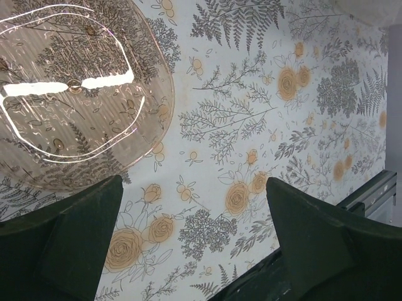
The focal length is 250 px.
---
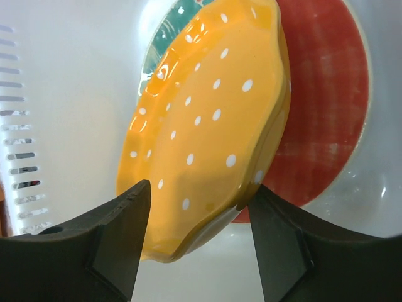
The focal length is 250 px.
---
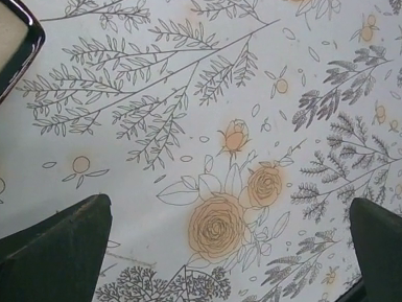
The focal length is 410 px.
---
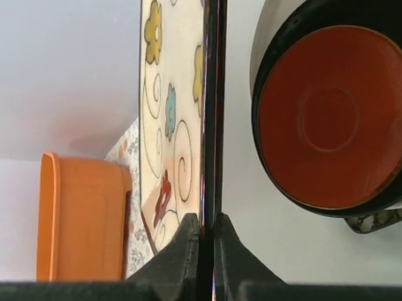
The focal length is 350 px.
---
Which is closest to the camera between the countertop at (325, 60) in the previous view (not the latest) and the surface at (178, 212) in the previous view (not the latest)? surface at (178, 212) in the previous view (not the latest)
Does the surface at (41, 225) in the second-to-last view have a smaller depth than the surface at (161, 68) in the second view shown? yep
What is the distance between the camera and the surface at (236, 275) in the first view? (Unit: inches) 12.5
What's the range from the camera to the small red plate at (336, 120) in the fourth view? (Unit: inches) 8.8
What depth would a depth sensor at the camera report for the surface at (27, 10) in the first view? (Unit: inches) 6.5
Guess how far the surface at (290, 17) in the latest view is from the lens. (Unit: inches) 9.9
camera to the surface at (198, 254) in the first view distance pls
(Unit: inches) 10.9
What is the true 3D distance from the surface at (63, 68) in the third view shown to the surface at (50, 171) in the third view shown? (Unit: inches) 1.9
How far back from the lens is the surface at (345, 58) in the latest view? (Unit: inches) 8.6
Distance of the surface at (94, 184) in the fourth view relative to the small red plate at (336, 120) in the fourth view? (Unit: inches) 24.3
